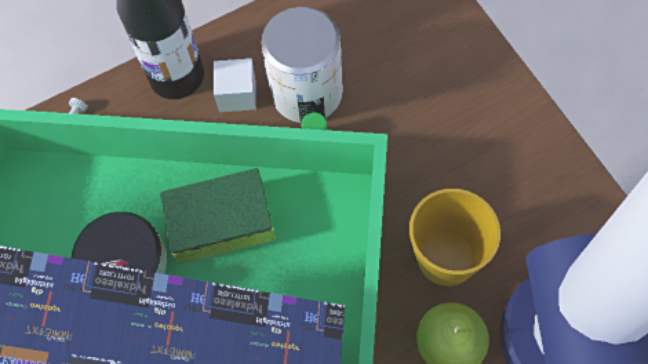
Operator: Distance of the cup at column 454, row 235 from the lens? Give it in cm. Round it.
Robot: 83
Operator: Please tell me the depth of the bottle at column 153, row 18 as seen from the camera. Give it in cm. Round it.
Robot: 77
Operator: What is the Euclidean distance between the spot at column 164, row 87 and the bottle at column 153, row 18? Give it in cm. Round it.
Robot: 12
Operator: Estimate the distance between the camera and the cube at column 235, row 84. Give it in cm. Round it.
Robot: 86
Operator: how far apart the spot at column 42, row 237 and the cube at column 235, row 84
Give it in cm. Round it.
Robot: 24
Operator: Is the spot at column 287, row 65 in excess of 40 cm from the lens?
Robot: Yes.
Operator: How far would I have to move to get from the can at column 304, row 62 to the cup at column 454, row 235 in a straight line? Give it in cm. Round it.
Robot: 22
